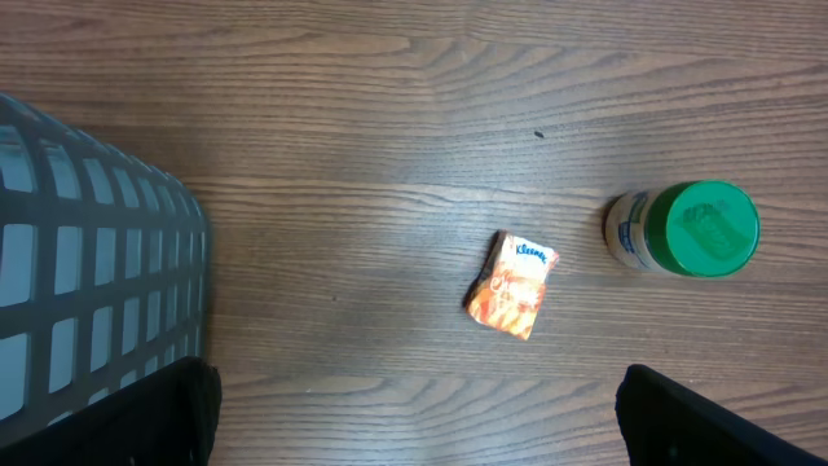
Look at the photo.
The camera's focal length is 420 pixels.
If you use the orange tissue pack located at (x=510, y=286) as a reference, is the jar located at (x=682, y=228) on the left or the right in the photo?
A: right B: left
A
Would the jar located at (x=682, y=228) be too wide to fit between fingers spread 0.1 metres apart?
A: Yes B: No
B
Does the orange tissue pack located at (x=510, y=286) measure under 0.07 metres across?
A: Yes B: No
A
